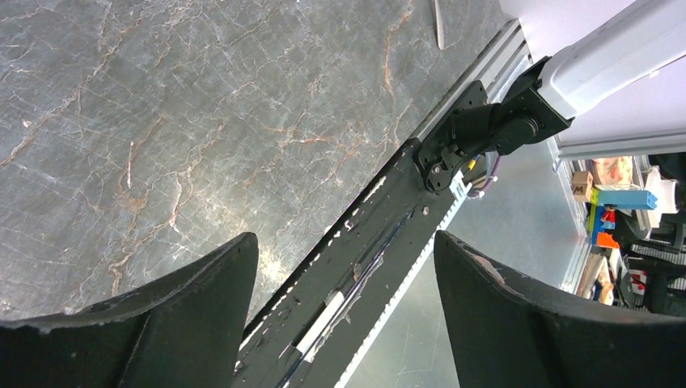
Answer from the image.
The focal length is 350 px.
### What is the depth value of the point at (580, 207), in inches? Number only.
32.0

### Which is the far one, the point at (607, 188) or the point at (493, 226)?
point at (607, 188)

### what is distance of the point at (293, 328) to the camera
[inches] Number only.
13.0

